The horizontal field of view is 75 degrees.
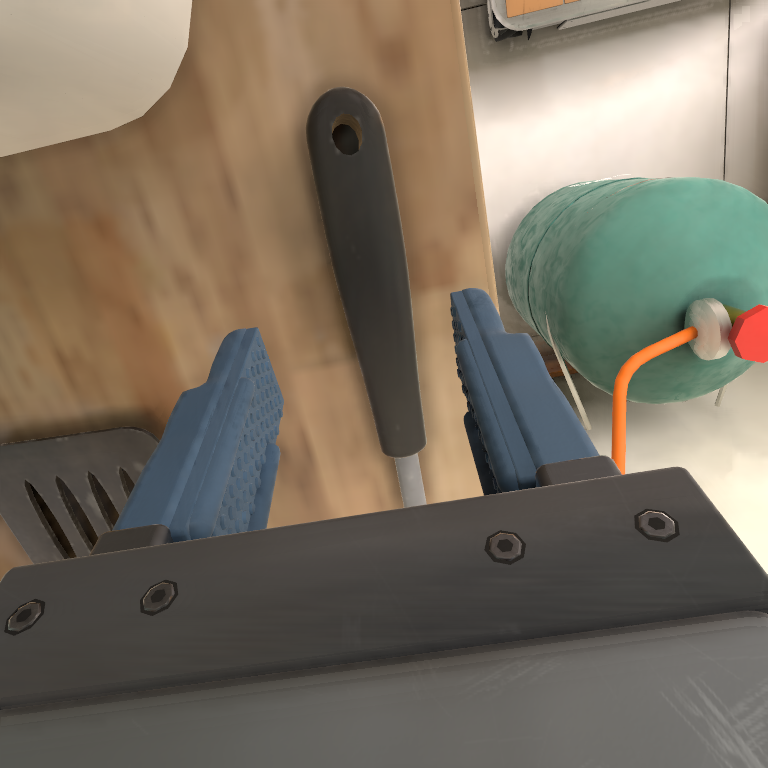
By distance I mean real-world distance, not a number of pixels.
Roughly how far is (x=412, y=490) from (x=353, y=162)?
11.9 centimetres

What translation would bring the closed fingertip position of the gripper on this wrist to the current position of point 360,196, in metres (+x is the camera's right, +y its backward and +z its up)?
(-0.001, -0.001, 0.047)

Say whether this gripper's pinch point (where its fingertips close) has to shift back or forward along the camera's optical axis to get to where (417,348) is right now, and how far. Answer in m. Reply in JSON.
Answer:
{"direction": "forward", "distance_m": 0.035}

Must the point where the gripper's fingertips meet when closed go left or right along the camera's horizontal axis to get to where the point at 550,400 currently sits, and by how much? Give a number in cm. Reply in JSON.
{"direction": "right", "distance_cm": 3.8}

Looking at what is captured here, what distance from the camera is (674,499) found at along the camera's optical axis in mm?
61

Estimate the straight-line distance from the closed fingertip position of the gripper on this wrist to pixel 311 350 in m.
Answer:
0.041

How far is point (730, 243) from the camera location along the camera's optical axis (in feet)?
1.884

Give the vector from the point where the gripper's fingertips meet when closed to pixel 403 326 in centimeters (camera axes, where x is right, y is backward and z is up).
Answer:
(1.3, -1.7, 0.9)

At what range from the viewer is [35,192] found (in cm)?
16.9

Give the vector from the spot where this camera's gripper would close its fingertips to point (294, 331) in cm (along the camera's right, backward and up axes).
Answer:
(-2.6, -3.3, 0.9)

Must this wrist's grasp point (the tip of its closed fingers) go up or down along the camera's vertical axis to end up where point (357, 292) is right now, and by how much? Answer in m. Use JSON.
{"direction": "up", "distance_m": 0.019}

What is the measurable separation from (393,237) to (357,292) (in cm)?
2.1

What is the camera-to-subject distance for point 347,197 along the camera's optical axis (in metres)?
0.154

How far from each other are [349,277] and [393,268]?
0.015 metres

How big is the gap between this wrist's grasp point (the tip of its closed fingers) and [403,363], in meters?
0.026

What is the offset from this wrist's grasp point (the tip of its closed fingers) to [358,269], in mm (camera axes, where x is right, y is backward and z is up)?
(-2, -8, 26)

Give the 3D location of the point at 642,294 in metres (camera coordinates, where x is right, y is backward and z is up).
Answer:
(0.307, -0.597, 0.106)

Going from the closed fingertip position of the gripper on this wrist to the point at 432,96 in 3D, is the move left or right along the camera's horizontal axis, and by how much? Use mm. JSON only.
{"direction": "right", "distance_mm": 22}

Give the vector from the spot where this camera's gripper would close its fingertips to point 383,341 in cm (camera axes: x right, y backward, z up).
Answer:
(0.7, -1.7, 0.4)

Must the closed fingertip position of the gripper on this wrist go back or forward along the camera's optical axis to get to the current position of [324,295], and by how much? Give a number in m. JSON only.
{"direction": "forward", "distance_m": 0.028}
